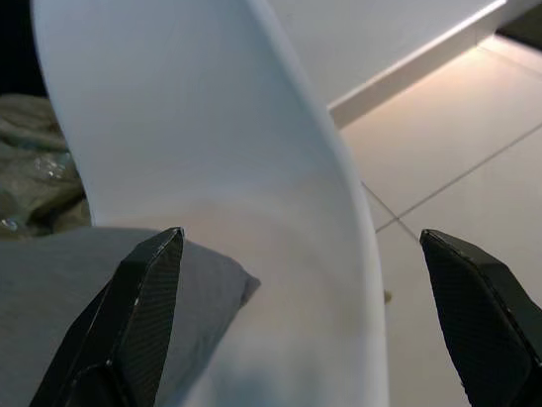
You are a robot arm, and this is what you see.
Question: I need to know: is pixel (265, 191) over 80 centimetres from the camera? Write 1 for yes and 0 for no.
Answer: 0

